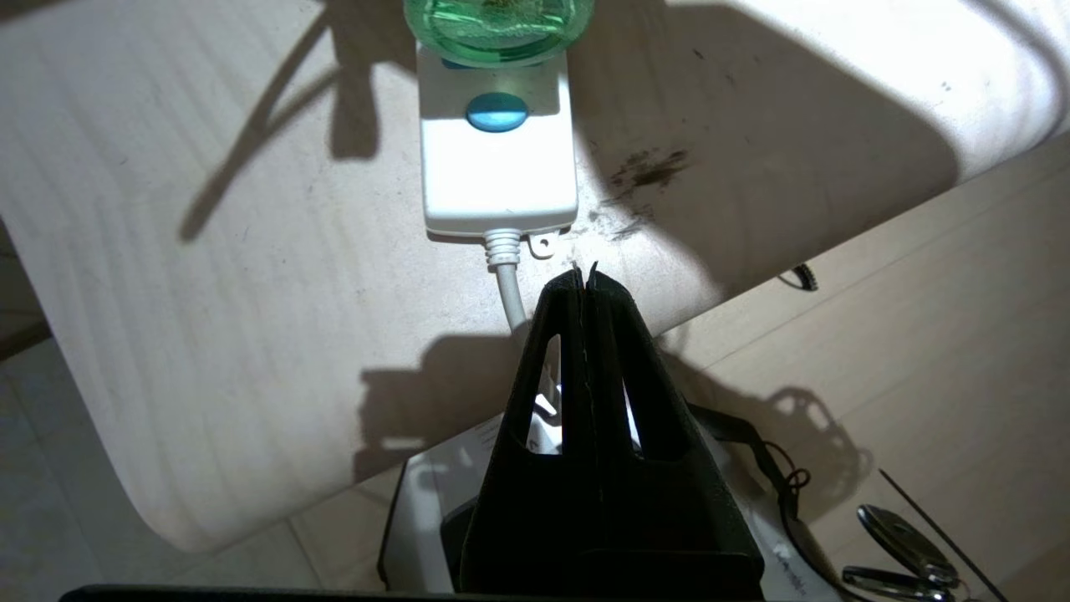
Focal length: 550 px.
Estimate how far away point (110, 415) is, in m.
0.200
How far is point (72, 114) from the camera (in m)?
0.207
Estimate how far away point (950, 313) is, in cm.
96.2
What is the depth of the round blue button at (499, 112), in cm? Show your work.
Physical size ≈ 2.2 cm
Edge pixels: (465, 112), (528, 112)
Size in pixels = 528 - 465 = 63 px
Depth = focal length · physical size / size in pixels = 550 · 2.2 / 63 = 19.2 cm
